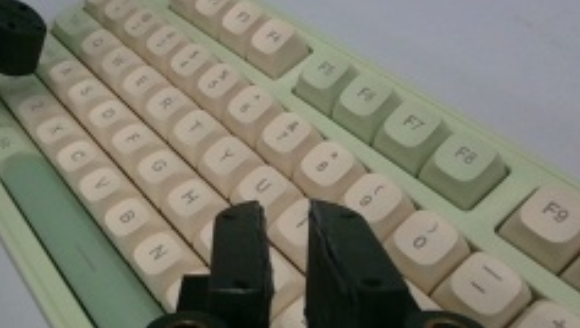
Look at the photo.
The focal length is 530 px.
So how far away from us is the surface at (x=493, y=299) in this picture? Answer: 130 mm
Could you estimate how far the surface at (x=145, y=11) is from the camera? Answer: 229 mm
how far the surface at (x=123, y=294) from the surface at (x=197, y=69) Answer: 91 mm
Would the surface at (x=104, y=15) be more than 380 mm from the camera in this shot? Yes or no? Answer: no
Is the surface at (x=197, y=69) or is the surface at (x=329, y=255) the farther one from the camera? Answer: the surface at (x=197, y=69)
